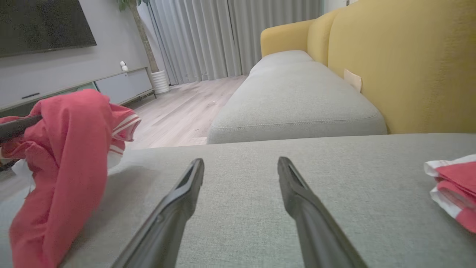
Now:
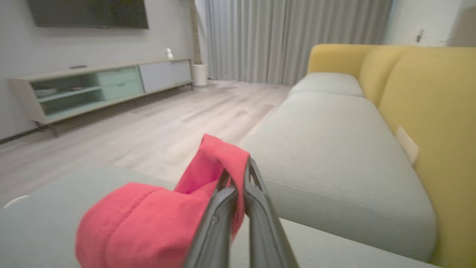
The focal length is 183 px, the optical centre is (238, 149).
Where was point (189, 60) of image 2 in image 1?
[145, 68]
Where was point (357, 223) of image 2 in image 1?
[324, 135]
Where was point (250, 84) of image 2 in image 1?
[211, 81]
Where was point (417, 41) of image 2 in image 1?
[347, 5]
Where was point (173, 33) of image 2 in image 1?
[122, 46]
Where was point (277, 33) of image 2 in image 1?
[225, 27]
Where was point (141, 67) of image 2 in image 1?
[97, 83]
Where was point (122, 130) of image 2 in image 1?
hidden
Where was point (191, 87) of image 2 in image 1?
[154, 95]
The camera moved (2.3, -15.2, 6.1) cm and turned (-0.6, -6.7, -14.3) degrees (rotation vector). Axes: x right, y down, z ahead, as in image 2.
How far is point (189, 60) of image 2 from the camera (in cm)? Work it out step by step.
In image 1: (145, 68)
Lens distortion: small
Without the rotation = (145, 68) rotated by (0.6, 6.7, 14.3) degrees = (192, 52)
Shift in y = 52 - 60 = -8 px, too small to triangulate
Depth by eye ≈ 276.4 cm
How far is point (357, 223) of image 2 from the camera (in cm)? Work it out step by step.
In image 1: (324, 135)
Lens distortion: small
Without the rotation = (324, 135) rotated by (0.6, 6.7, 14.3) degrees = (353, 158)
Shift in y = 158 - 223 = -65 px
Pixels from centre = 158 - 149 = 9 px
Depth = (focal length · move down - pixels from centre · move ahead) / shift = (183 · (-15.2) - 9 · 6.1) / (-65) = (-2781.6 - 54.9) / (-65) = -2836.5 / (-65) = 43.6 cm
